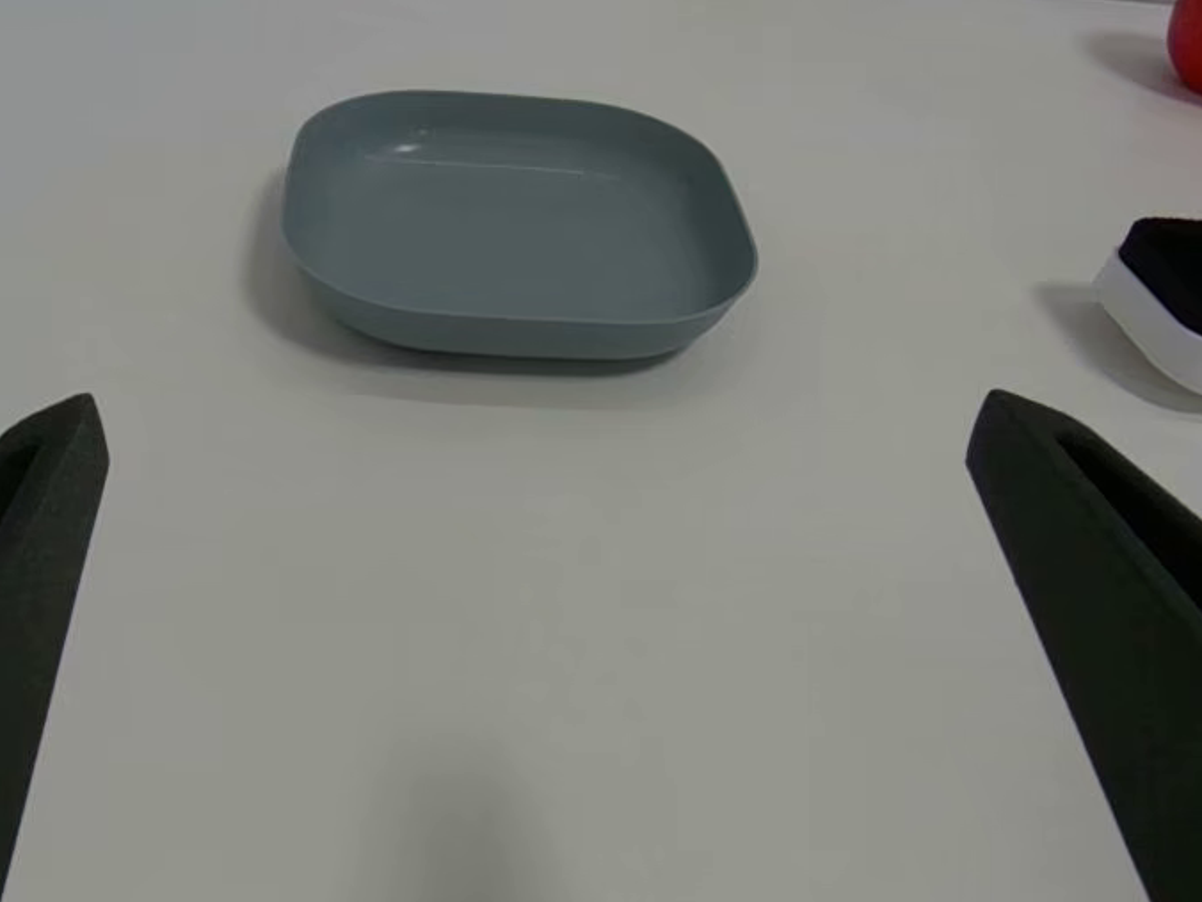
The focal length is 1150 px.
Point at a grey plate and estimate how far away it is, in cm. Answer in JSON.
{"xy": [509, 223], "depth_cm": 37.1}
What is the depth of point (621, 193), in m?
0.39
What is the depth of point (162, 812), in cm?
20.7
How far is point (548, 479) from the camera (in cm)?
28.2
